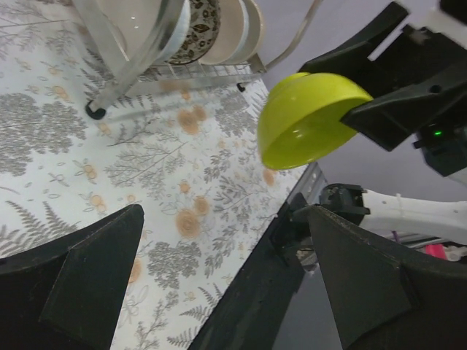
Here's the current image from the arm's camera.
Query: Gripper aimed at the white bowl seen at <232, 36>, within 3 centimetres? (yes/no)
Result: no
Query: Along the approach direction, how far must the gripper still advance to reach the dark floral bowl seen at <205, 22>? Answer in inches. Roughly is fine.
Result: 12 inches along the approach axis.
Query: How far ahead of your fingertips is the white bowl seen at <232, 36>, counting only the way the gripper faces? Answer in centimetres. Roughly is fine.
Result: 35 centimetres or so.
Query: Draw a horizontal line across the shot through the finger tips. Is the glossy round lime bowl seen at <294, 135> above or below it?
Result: The glossy round lime bowl seen at <294, 135> appears above the finger tips in the shot.
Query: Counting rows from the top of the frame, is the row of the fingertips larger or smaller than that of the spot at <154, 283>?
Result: The row number is smaller for the fingertips.
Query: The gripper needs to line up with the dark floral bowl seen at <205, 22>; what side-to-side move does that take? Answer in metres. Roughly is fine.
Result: 0.03 metres left.
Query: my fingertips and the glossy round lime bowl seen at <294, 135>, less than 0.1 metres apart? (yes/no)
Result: no
